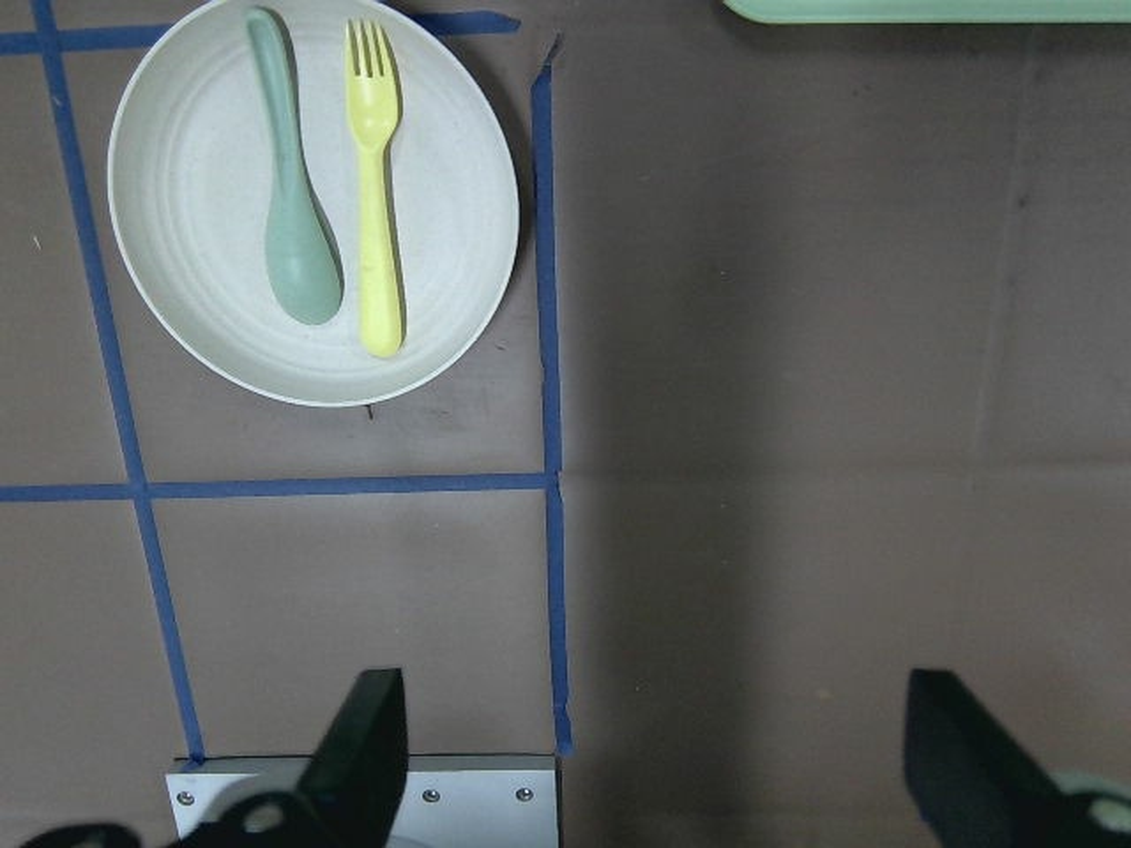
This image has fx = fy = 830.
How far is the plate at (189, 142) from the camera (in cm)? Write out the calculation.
Real size ≈ 20.4 cm
Edges: (110, 203), (516, 203)
Size in pixels = 516 − 110 = 406 px
Distance = focal length × real size ÷ size in pixels = 830 × 20.4 ÷ 406 = 41.7 cm
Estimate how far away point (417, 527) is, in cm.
49.0
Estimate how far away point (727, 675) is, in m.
0.52
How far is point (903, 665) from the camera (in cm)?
51.5
